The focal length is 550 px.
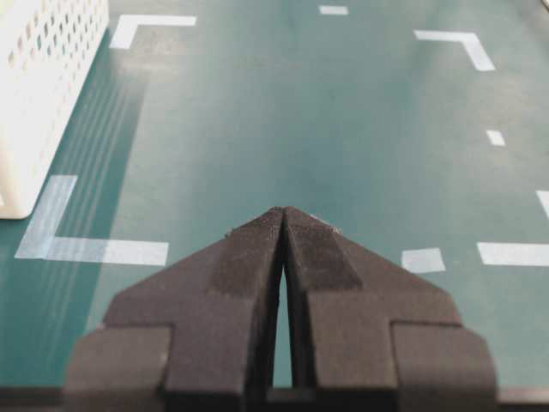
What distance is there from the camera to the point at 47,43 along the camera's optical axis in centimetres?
35.5

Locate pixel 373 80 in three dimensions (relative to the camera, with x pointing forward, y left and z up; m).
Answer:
(0.495, -0.098, 0.110)

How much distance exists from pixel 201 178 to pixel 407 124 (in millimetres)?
179

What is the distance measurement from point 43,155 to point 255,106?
173 millimetres

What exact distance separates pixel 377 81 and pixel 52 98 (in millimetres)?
277

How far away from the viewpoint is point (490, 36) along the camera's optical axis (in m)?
0.573

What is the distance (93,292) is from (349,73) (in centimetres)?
30.8

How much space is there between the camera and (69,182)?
0.374 m

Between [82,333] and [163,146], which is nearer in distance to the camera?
[82,333]

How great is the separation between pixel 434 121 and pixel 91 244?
11.40 inches

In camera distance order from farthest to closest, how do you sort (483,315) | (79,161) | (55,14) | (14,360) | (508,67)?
(508,67) > (79,161) > (55,14) > (483,315) > (14,360)

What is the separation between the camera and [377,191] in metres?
0.387

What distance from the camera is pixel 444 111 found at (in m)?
0.467

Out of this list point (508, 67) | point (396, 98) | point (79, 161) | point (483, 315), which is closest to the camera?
point (483, 315)

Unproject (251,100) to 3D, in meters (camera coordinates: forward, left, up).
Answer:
(0.458, 0.012, 0.085)

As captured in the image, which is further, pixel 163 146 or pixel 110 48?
pixel 110 48

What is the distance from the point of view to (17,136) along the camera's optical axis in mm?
313

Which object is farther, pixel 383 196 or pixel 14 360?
pixel 383 196

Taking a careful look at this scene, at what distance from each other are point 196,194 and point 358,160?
125mm

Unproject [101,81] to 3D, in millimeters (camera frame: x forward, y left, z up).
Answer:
(464, 140, 102)

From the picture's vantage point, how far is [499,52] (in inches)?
21.59

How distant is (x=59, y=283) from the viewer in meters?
0.314

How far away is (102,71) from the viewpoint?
1.558 ft
